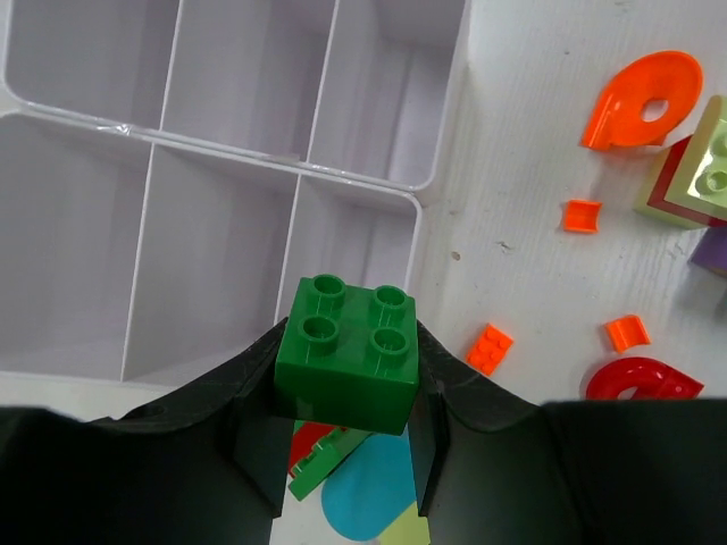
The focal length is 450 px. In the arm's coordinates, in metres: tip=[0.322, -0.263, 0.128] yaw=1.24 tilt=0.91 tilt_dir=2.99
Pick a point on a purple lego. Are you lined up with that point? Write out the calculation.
Purple lego: at (710, 254)
Going straight down, the gripper lands at: (349, 327)
Error right in the image ≈ 0.158 m
Error up in the image ≈ 0.027 m
Image right, in the arm's axes = (cos(yaw), sin(yaw)) = (cos(1.24), sin(1.24)) = (0.325, 0.946)
Image up, in the arm's axes = (-sin(yaw), cos(yaw)) = (-0.946, 0.325)
Move = error right × image right + error up × image up = 0.158 × (0.325, 0.946) + 0.027 × (-0.946, 0.325) = (0.026, 0.158) m
Target = tip + move = (0.322, -0.263) + (0.026, 0.158) = (0.348, -0.105) m
Length of the move = √(0.026² + 0.158²) = 0.160 m
Lined up (within 0.02 m)? 0.160 ≥ 0.02, so no
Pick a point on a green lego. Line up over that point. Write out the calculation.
Green lego: at (347, 363)
Going straight down, the gripper lands at: (349, 327)
Error right in the image ≈ 0.012 m
Error up in the image ≈ -0.003 m
Image right, in the arm's axes = (cos(yaw), sin(yaw)) = (cos(1.24), sin(1.24)) = (0.325, 0.946)
Image up, in the arm's axes = (-sin(yaw), cos(yaw)) = (-0.946, 0.325)
Move = error right × image right + error up × image up = 0.012 × (0.325, 0.946) + (-0.003) × (-0.946, 0.325) = (0.007, 0.010) m
Target = tip + move = (0.322, -0.263) + (0.007, 0.010) = (0.329, -0.253) m
Length of the move = √(0.007² + 0.010²) = 0.012 m
Already lined up (within 0.02 m)? 0.012 < 0.02, so yes
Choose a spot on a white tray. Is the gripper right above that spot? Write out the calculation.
White tray: at (342, 87)
Going straight down, the gripper lands at: (349, 327)
Error right in the image ≈ -0.015 m
Error up in the image ≈ 0.101 m
Image right, in the arm's axes = (cos(yaw), sin(yaw)) = (cos(1.24), sin(1.24)) = (0.325, 0.946)
Image up, in the arm's axes = (-sin(yaw), cos(yaw)) = (-0.946, 0.325)
Move = error right × image right + error up × image up = -0.015 × (0.325, 0.946) + 0.101 × (-0.946, 0.325) = (-0.100, 0.019) m
Target = tip + move = (0.322, -0.263) + (-0.100, 0.019) = (0.222, -0.244) m
Length of the move = √((-0.100)² + 0.019²) = 0.102 m
Lined up (within 0.02 m)? 0.102 ≥ 0.02, so no
